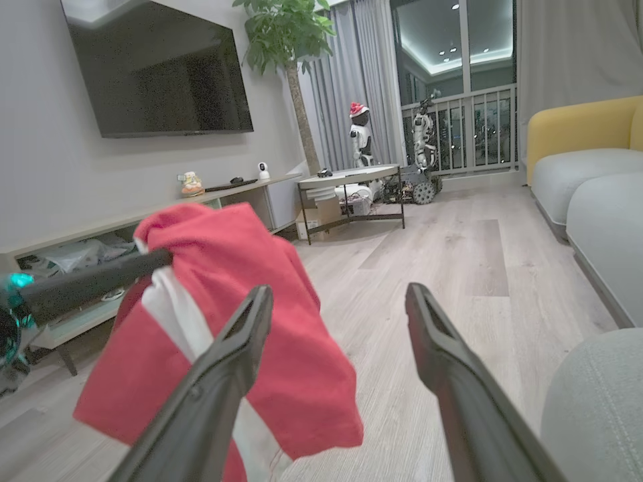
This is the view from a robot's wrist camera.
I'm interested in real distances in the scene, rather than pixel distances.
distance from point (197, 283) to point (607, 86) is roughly 3.78 metres
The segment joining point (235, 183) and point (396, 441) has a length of 2.00 metres.
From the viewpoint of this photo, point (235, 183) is 2.38 metres away.
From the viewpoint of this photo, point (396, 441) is 0.73 metres away.
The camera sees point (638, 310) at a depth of 0.78 metres.
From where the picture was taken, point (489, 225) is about 2.17 metres away.
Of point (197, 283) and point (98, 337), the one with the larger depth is point (98, 337).
